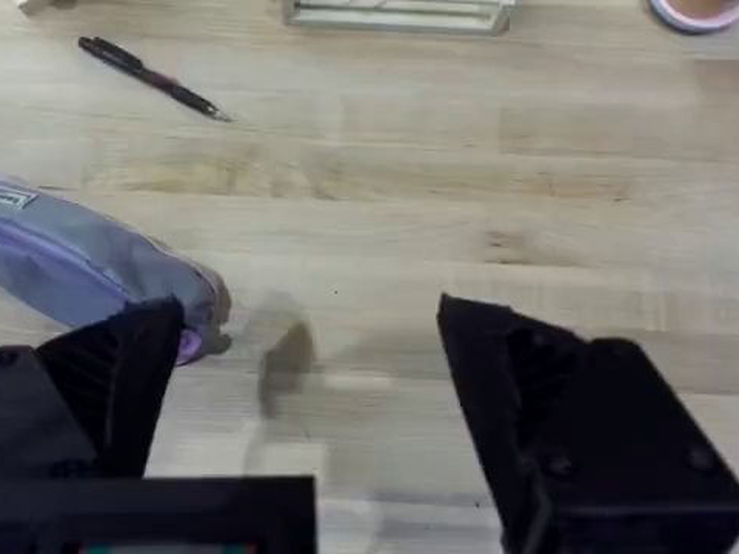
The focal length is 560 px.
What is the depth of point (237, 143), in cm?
45.9
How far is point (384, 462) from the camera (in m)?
0.411
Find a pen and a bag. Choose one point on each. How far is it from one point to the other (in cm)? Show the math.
Pen: pixel (150, 76), depth ≈ 46.6 cm
Bag: pixel (71, 253), depth ≈ 34.2 cm
Difference in the image plane ≈ 15.1 cm
Depth difference = 46.6 - 34.2 = 12.4 cm
Straight-line distance = √(difference in the image plane² + depth difference²) = √(15.1² + 12.4²) = 19.5 cm
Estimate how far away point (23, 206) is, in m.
0.362
